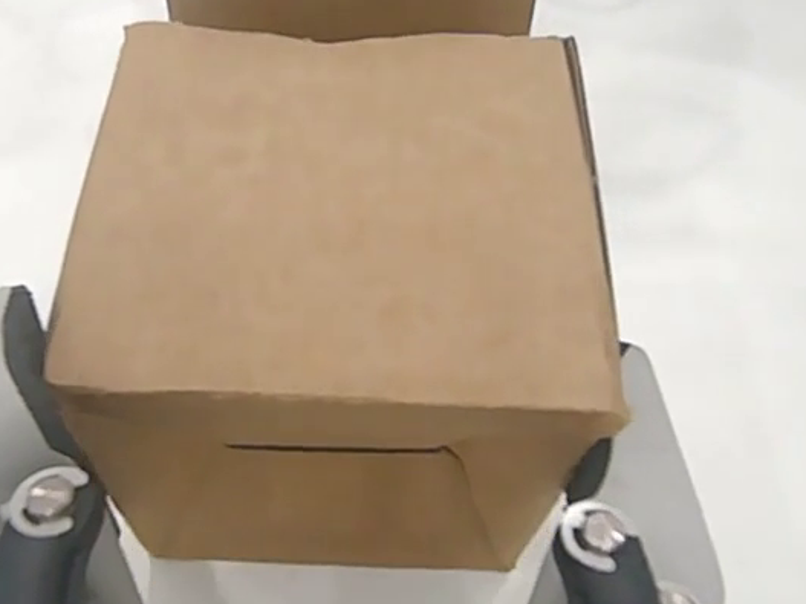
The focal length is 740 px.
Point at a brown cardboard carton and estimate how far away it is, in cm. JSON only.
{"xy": [332, 327], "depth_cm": 10.0}
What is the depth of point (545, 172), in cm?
11.7
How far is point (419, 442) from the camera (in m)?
0.105
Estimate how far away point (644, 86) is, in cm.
26.1
